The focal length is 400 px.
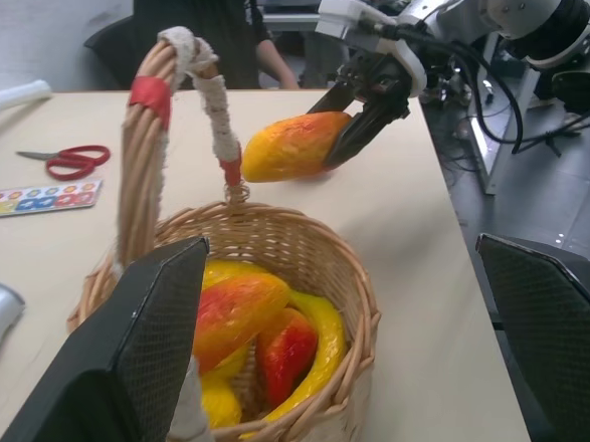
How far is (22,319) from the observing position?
387mm

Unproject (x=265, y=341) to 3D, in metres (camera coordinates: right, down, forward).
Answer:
(-0.020, 0.082, 0.271)

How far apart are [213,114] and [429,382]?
0.261m

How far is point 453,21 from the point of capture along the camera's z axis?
31.1 cm

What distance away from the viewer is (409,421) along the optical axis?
29.3cm

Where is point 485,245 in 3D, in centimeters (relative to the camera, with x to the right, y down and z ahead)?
(4.8, 0.6, 9.9)

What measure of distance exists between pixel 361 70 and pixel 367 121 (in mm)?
41

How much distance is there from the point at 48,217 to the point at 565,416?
1.885 ft

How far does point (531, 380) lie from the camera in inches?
3.11

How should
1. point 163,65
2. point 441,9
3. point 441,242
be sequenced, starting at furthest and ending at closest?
point 441,242
point 441,9
point 163,65

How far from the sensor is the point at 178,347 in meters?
0.078

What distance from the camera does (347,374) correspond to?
7.97 inches

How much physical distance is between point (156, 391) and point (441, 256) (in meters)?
0.396

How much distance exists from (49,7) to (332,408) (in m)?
1.093

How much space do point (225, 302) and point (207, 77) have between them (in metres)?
0.128

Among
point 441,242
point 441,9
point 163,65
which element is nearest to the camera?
point 163,65

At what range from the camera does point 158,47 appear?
0.477 feet

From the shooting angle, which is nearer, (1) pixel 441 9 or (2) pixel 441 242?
(1) pixel 441 9

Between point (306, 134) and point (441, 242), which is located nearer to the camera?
point (306, 134)

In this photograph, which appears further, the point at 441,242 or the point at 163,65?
the point at 441,242

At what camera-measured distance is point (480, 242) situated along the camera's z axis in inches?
4.03

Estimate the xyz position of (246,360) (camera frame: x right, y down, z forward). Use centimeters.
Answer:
(-3.4, 9.8, 27.9)

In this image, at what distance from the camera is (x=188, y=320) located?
0.280 ft
